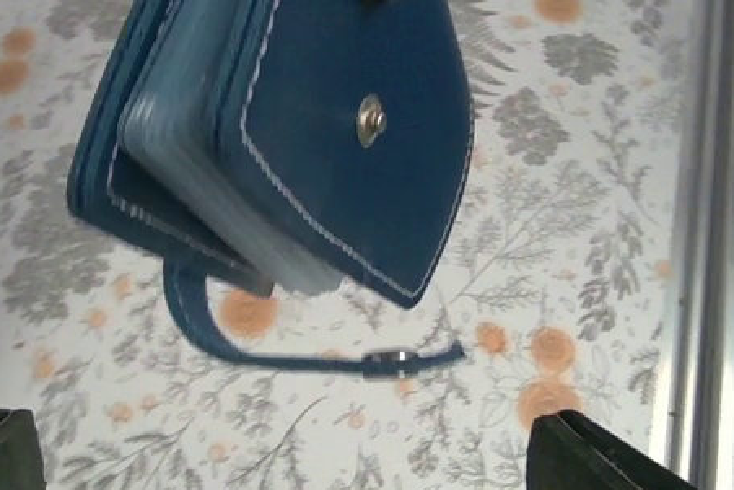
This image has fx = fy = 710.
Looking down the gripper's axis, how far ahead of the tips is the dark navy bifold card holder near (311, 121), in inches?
About 1.1 in.
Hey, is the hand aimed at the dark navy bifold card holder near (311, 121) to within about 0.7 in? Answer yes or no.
no
